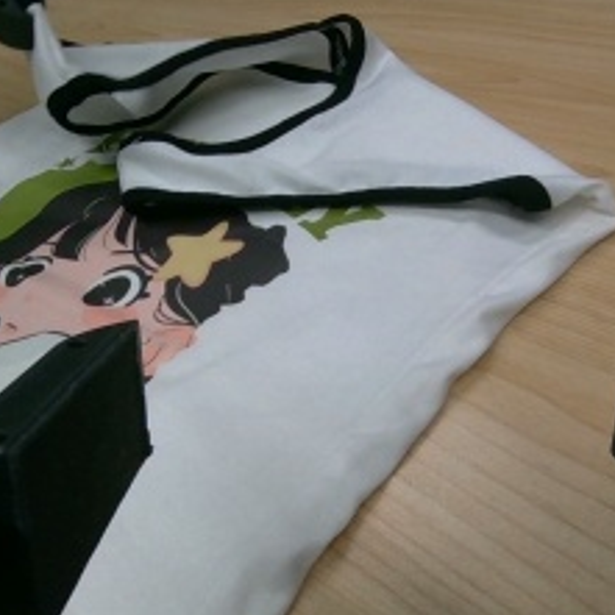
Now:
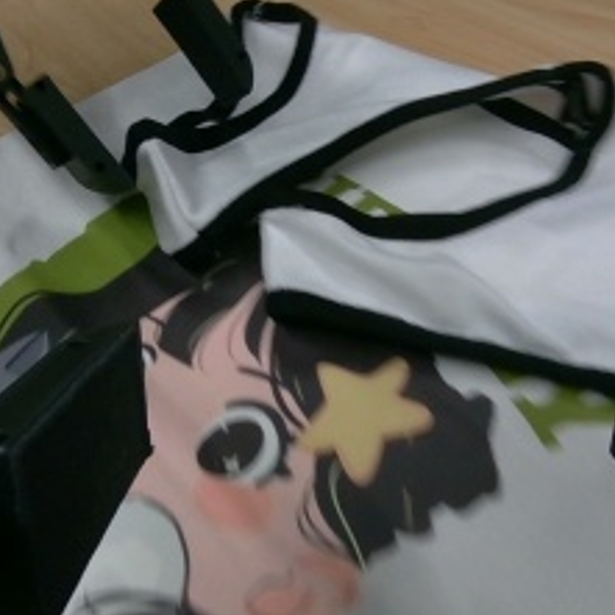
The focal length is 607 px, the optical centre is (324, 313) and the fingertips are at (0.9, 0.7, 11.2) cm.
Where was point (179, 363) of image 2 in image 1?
[69, 260]
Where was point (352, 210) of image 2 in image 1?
[179, 140]
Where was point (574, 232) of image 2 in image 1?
[339, 126]
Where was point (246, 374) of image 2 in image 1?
[117, 254]
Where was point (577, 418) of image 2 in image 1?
[343, 223]
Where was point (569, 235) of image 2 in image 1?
[335, 129]
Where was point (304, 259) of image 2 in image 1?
[146, 172]
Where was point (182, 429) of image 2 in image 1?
[73, 291]
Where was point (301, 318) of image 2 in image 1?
[152, 214]
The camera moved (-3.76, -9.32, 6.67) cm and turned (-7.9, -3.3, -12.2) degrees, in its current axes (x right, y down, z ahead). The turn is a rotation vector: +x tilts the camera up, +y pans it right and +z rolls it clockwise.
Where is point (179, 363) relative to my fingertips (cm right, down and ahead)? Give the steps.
Match in image 1: (69, 260)
Lens distortion: small
Without the rotation = (69, 260) rotated by (7.9, 3.3, 12.2) degrees = (128, 127)
Disparity in y = 127 - 363 = -236 px
Pixels from centre = 127 - 313 = -186 px
Depth = (focal length * move down - pixels from centre * move ahead) / disparity = (607 * (-9.32) - (-186) * 6.67) / (-236) = (-5657.24 - (-1240.62)) / (-236) = -4416.62 / (-236) = 18.7 cm
Right of the camera = (x - centre x) * depth / focal length = (179 - 324) * 18.7 / 607 = -4.5 cm
Down from the camera = (y - centre y) * depth / focal length = (363 - 313) * 18.7 / 607 = 1.5 cm
From the fingertips = (right, down, depth) - fingertips = (-4.5, 1.5, 18.7) - (0.9, 0.7, 11.2) = (-5.4, 0.8, 7.5) cm
Between the fingers? no
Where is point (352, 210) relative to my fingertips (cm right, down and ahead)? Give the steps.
Match in image 1: (179, 140)
Lens distortion: small
Without the rotation = (179, 140) rotated by (7.9, 3.3, 12.2) degrees = (259, 23)
Disparity in y = 23 - 210 = -187 px
Pixels from centre = 23 - 313 = -290 px
Depth = (focal length * move down - pixels from centre * move ahead) / disparity = (607 * (-9.32) - (-290) * 6.67) / (-187) = (-5657.24 - (-1934.3)) / (-187) = -3722.94 / (-187) = 19.9 cm
Right of the camera = (x - centre x) * depth / focal length = (352 - 324) * 19.9 / 607 = 0.9 cm
Down from the camera = (y - centre y) * depth / focal length = (210 - 313) * 19.9 / 607 = -3.4 cm
From the fingertips = (right, down, depth) - fingertips = (0.9, -3.4, 19.9) - (0.9, 0.7, 11.2) = (0.0, -4.1, 8.7) cm
Between the fingers? no
